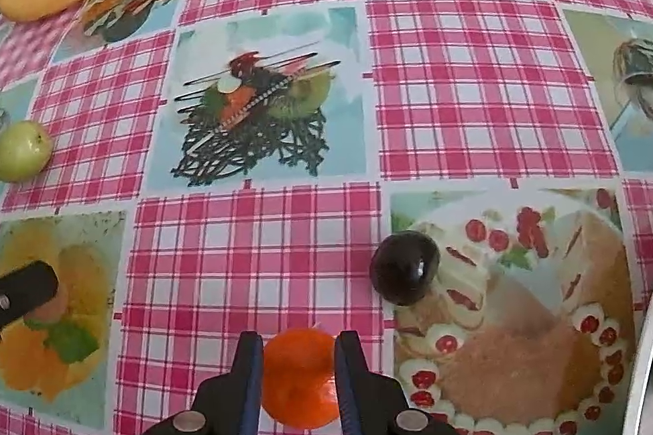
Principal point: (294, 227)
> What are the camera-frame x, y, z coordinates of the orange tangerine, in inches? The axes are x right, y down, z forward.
[0.1, 1.8, 4.7]
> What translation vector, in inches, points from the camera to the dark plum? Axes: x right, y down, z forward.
[1.5, 0.4, 5.5]
